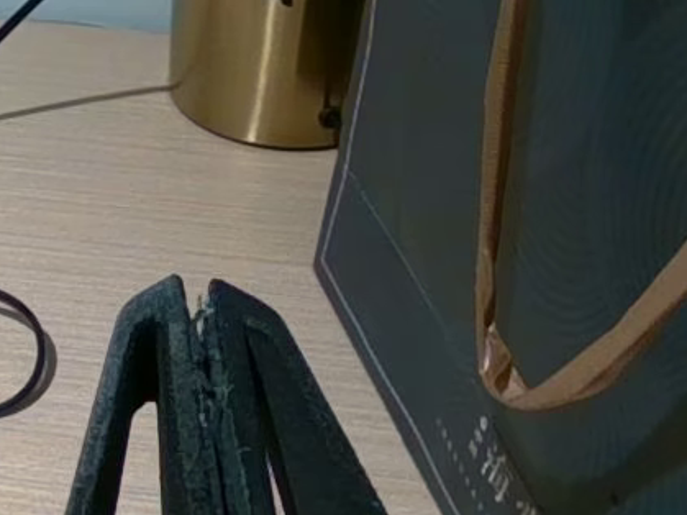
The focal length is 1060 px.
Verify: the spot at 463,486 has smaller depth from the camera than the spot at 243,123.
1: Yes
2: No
1

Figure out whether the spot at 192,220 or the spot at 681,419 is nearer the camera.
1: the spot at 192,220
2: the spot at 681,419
2

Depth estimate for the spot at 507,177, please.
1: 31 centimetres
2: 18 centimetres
1

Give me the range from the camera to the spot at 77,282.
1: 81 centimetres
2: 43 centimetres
2

